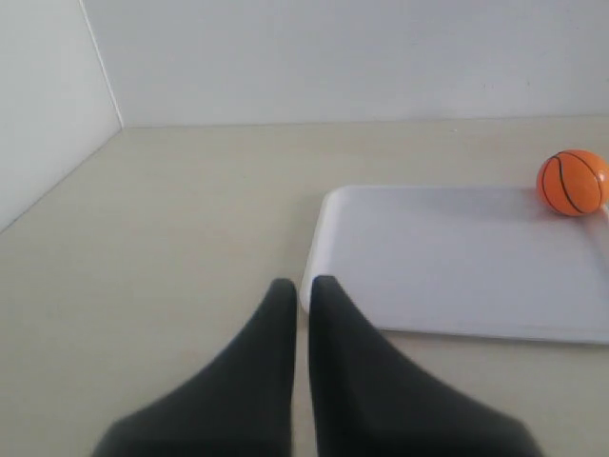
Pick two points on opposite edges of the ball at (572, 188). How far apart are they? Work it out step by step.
True span: about 5.8 cm
Endpoints: (572, 149), (572, 215)
Span in pixels = 215 - 149 = 66 px
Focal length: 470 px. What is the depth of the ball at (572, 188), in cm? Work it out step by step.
Depth = focal length * true span / span in pixels = 470 * 5.8 / 66 = 41.3 cm
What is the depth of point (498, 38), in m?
0.567
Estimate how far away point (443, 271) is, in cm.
38.3
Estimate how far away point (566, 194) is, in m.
0.411
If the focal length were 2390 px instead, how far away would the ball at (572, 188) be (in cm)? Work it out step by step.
Depth = focal length * true span / span in pixels = 2390 * 5.8 / 66 = 210.0 cm
